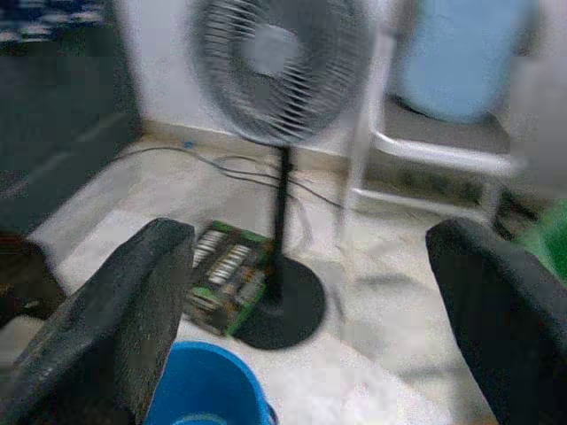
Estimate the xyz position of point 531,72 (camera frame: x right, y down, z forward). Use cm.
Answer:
(65.7, -37.1, 95.6)

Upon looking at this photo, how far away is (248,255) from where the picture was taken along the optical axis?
87.9 centimetres

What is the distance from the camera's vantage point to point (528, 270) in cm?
6.9

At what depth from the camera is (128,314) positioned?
6.2 centimetres

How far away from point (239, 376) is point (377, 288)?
1.734 feet

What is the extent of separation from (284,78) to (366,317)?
68.2 cm

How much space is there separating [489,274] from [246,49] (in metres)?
0.48

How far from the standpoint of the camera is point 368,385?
823mm

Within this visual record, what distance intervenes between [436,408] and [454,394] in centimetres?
6.0

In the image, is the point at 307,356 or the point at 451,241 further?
the point at 307,356

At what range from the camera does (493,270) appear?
0.07 metres

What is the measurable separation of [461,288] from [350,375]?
840 mm

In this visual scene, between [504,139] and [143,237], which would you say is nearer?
[143,237]

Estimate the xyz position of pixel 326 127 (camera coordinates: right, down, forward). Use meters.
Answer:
(0.060, -0.118, 0.503)

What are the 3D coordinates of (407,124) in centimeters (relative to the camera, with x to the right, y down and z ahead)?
(32.9, -23.2, 95.8)

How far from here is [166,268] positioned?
79 mm

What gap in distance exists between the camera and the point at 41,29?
2.794ft

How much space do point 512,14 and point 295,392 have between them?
104.8cm

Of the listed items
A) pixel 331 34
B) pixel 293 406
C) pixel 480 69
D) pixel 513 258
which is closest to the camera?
pixel 513 258

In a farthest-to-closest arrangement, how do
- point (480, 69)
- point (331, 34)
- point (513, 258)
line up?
point (480, 69) → point (331, 34) → point (513, 258)

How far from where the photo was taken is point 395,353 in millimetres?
879

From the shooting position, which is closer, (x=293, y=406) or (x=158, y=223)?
(x=158, y=223)

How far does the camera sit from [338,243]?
1.13 meters
